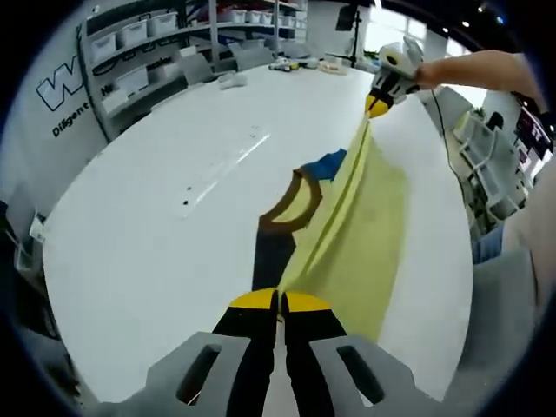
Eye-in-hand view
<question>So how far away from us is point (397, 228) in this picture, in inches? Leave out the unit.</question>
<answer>10.6</answer>
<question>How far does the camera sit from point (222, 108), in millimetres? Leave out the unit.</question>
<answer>537</answer>
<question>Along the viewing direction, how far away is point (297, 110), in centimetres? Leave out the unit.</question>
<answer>52.2</answer>
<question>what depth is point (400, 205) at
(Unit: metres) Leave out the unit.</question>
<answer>0.302</answer>
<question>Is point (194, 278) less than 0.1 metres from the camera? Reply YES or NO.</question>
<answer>NO</answer>
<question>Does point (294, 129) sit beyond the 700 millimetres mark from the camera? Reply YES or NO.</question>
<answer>NO</answer>
